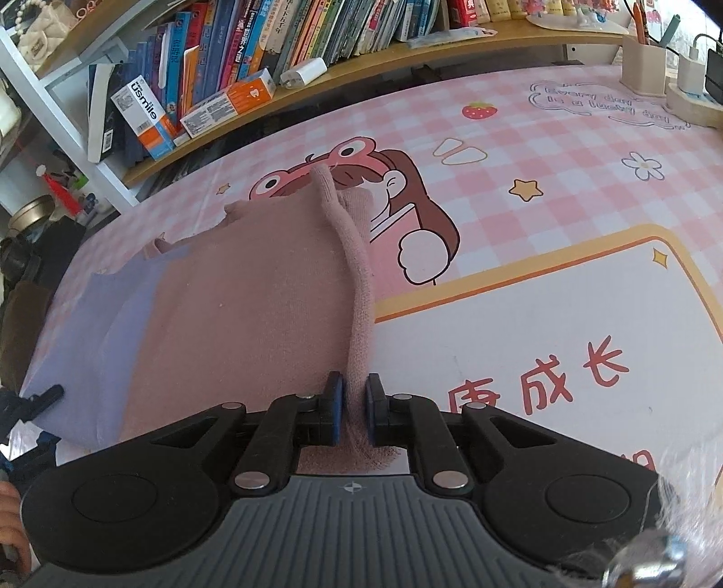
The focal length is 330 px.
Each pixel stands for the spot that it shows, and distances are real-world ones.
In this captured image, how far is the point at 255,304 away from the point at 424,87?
354 millimetres

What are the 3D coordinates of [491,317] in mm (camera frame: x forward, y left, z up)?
(174, -78, -9)

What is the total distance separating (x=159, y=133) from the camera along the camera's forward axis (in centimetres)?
42.4

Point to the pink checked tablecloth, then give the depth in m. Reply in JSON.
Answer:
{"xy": [542, 195], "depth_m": 0.207}

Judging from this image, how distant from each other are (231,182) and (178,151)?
0.175m

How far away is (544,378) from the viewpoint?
14.5 cm

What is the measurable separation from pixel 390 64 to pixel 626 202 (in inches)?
13.49

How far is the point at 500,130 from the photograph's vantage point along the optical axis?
0.263 metres

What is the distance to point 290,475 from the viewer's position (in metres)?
0.061

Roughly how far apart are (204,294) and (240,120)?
0.334 m

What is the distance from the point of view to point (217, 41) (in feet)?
1.194

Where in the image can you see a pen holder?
[644,64]

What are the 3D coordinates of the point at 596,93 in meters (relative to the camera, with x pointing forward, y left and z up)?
(0.256, -0.287, 0.241)

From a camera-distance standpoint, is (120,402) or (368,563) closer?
(368,563)

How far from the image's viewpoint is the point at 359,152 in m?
0.313

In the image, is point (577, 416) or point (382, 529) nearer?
point (382, 529)

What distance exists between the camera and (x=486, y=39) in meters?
0.321

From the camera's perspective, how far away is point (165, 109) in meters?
0.438

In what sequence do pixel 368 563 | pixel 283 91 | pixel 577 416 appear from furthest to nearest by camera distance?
pixel 283 91
pixel 577 416
pixel 368 563
